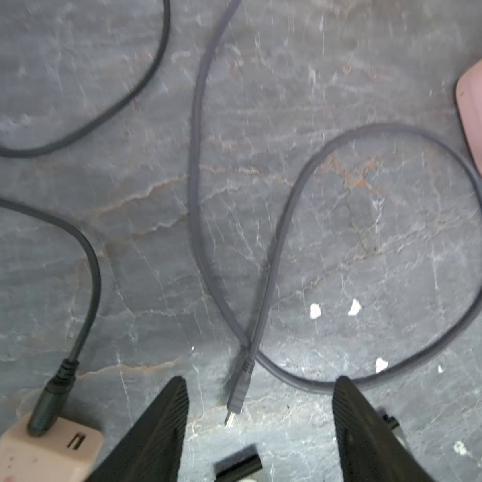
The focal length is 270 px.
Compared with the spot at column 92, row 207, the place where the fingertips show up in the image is lower.
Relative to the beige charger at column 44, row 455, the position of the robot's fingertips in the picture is higher.
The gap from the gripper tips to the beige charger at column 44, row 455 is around 0.104 m.
